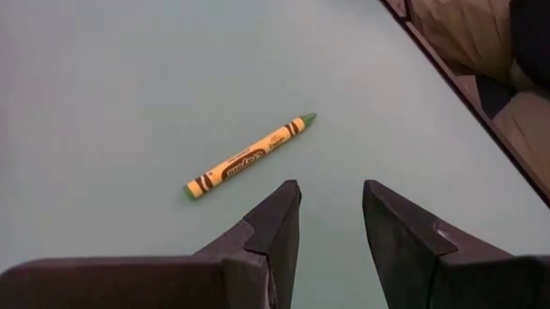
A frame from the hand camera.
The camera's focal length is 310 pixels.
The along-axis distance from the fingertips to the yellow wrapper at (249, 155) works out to 6.8 cm.
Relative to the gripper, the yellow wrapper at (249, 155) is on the left.
